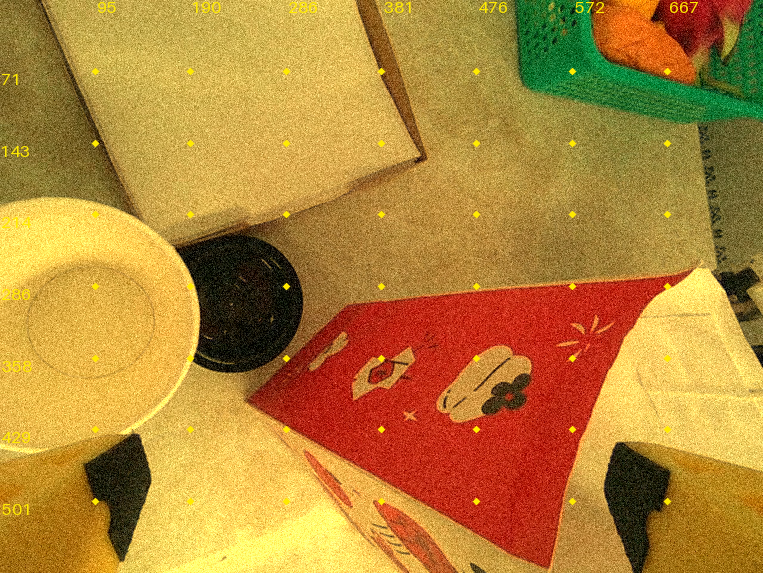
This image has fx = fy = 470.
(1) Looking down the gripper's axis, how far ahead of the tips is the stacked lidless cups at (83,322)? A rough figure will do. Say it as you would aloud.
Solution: fifteen centimetres
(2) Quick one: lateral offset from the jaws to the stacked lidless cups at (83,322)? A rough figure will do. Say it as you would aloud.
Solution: left: sixteen centimetres
